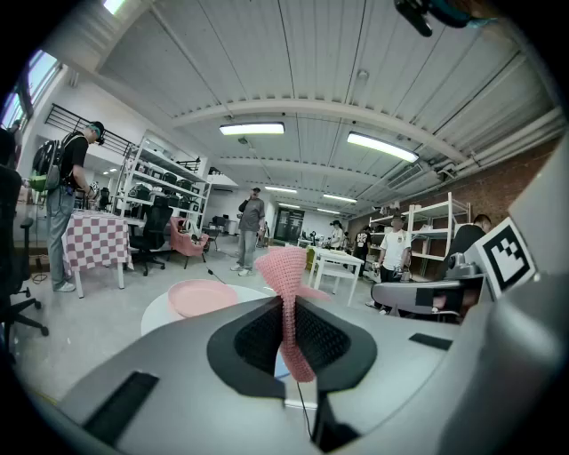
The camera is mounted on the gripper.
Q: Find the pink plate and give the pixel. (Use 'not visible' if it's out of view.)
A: x=203, y=298
